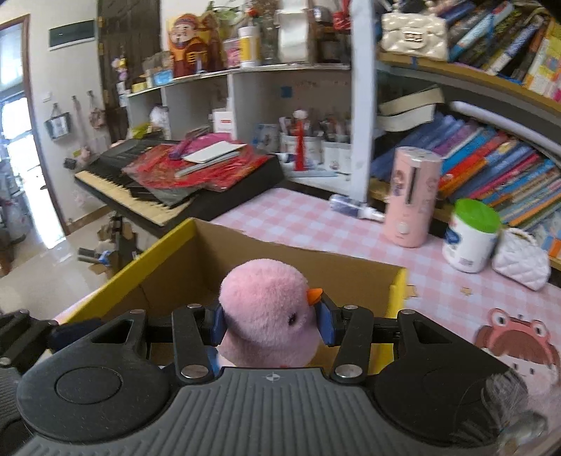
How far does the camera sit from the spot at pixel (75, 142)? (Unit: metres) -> The depth is 1.762 m.
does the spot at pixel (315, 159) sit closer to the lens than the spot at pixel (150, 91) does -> Yes
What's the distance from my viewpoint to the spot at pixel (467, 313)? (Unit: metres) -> 0.282 m from the camera.
